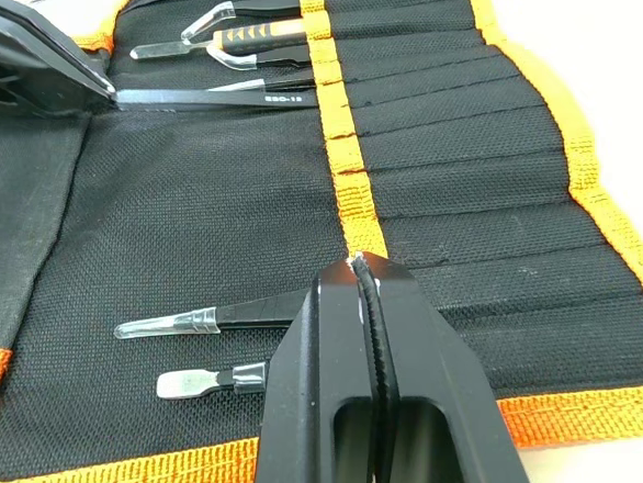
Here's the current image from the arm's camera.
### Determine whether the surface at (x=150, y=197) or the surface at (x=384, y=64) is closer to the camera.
The surface at (x=150, y=197), I think.

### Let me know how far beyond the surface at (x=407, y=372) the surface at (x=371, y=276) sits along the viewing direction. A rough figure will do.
The gap is 23 millimetres.

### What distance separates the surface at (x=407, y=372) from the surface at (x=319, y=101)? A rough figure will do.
Straight line: 116 millimetres.

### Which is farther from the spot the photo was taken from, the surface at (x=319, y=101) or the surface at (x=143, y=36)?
The surface at (x=143, y=36) is more distant.

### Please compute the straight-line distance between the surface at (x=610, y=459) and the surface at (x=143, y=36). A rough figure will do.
approx 221 millimetres

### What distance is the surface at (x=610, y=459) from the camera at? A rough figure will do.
That's 88 millimetres.

